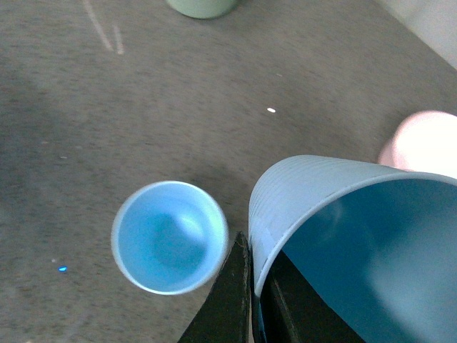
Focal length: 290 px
Edge to edge, how wide is the cup at x=170, y=235? Probably around 7.7 cm.
What's the depth to the cup at x=170, y=235? The camera is 26.8 cm from the cup at x=170, y=235.
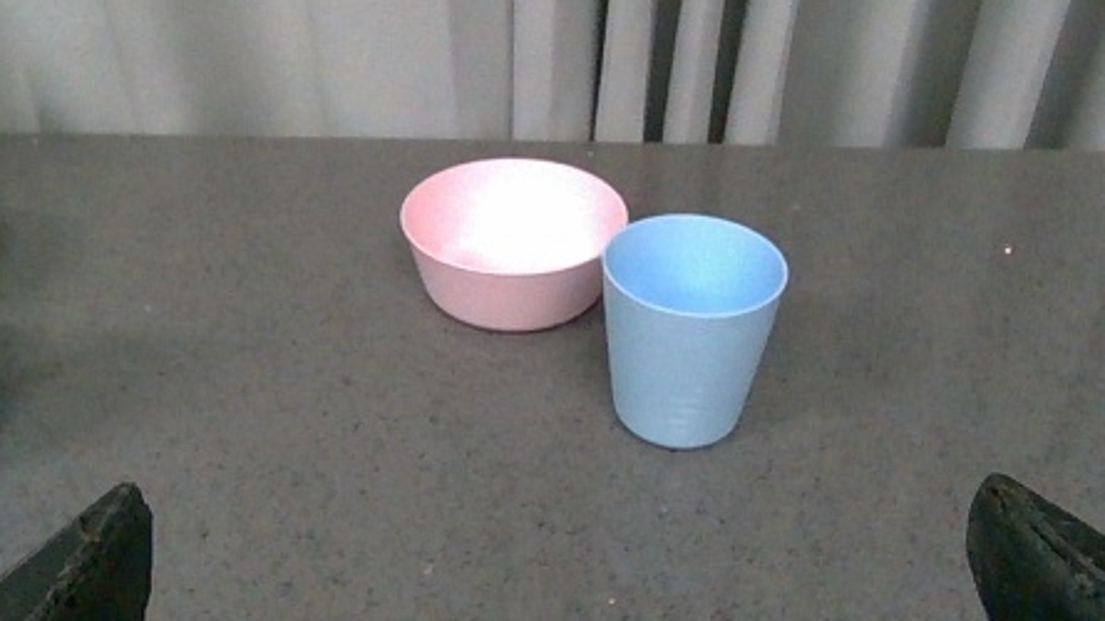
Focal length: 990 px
What's the depth to the cup at x=699, y=284? The camera is 45.2 cm from the cup at x=699, y=284.
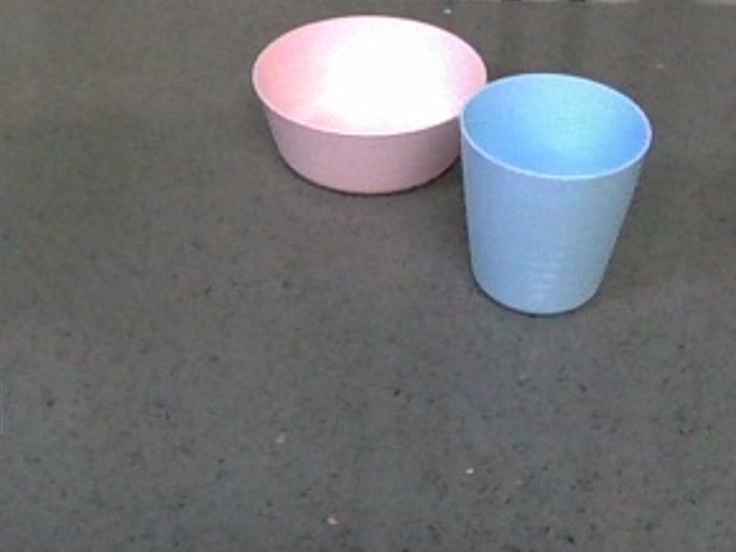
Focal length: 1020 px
What's the depth to the cup at x=559, y=146? The camera is 45.1 cm from the cup at x=559, y=146.
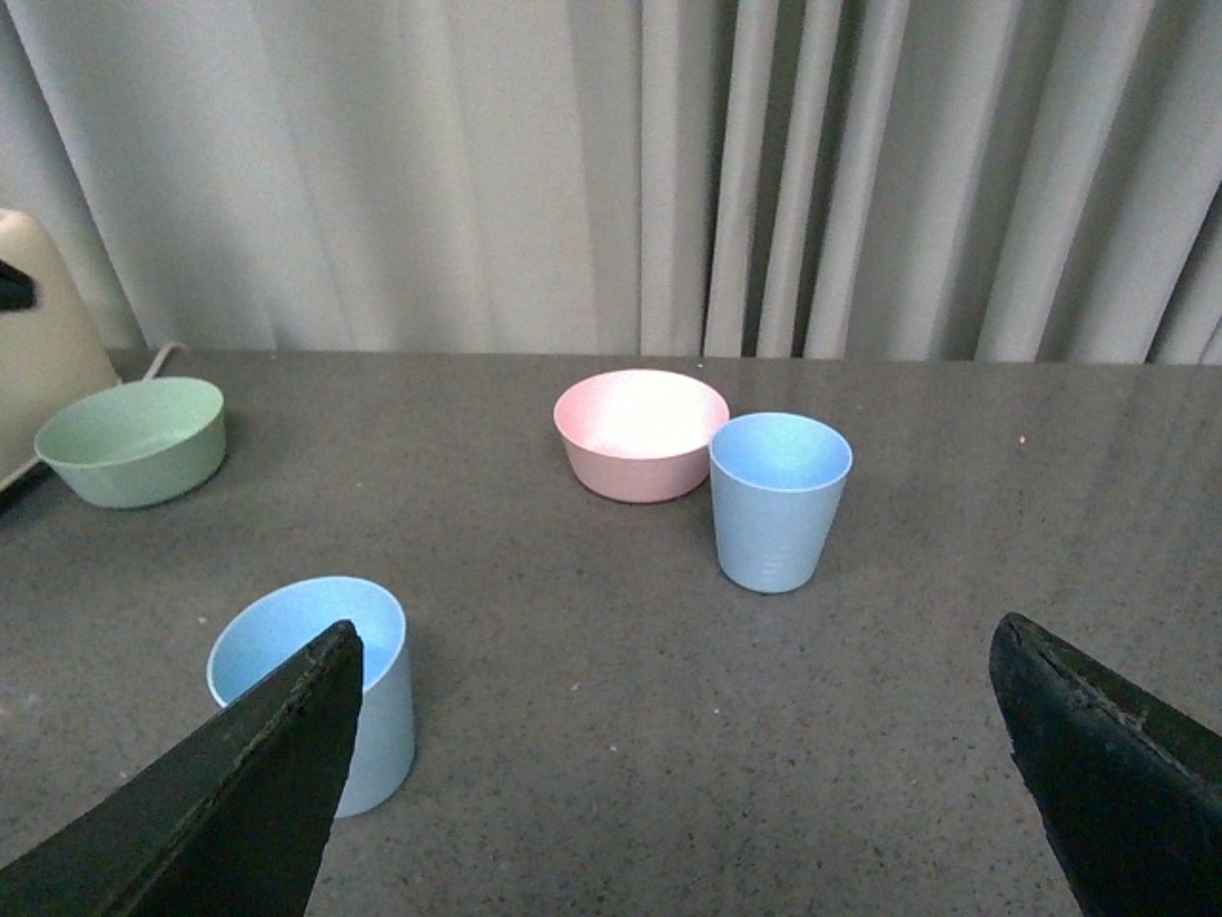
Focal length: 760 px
What's the depth to the cup at x=783, y=467? The camera is 45.4 cm from the cup at x=783, y=467.
